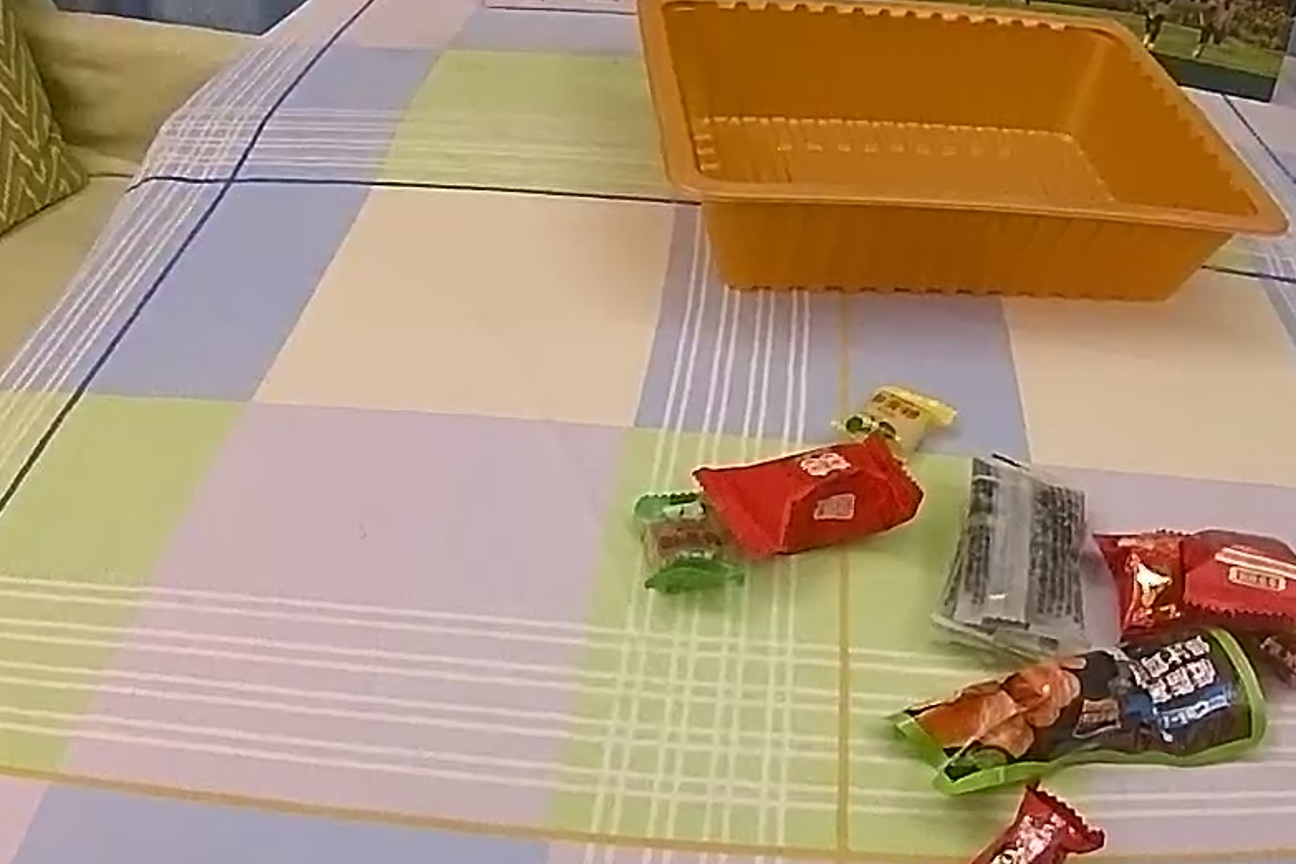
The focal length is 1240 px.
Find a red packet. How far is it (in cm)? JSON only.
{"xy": [841, 490], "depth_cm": 39.3}
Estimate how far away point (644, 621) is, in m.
0.374
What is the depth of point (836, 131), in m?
0.619
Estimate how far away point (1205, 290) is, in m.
0.573
